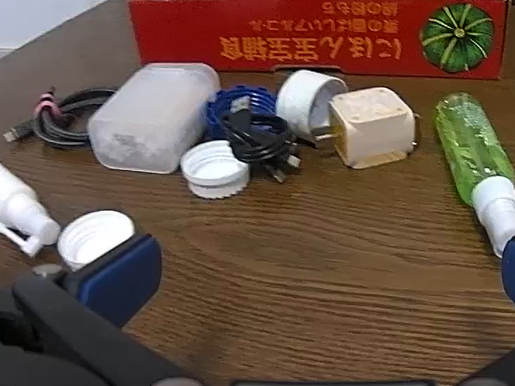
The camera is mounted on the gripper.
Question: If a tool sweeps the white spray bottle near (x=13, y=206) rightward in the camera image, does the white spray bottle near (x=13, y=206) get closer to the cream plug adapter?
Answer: Yes

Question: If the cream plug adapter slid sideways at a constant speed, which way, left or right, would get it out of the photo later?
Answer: Left

